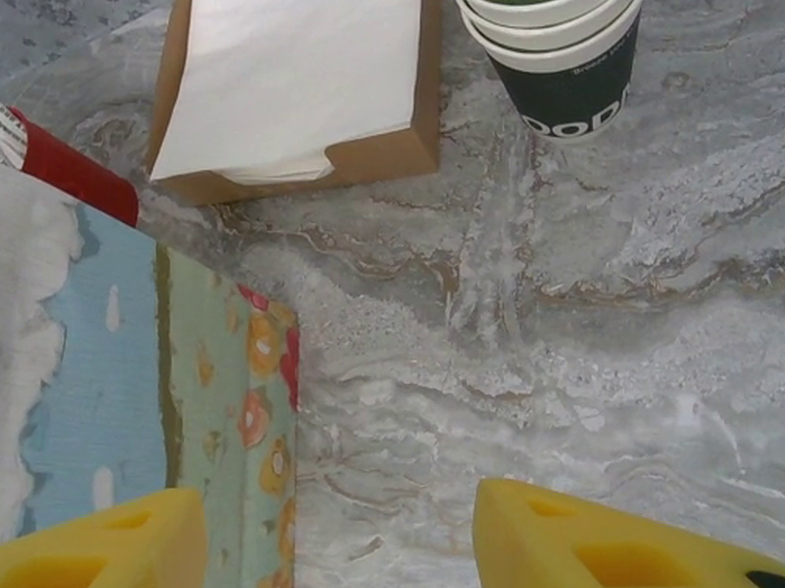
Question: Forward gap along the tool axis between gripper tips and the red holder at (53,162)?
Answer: approximately 37 cm

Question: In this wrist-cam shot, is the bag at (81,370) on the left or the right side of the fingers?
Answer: left

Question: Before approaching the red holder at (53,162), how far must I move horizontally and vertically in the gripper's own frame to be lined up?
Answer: left by 20 cm, down by 4 cm

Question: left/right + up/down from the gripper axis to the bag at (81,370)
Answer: left by 10 cm, down by 6 cm

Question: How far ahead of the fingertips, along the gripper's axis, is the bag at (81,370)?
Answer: approximately 13 cm

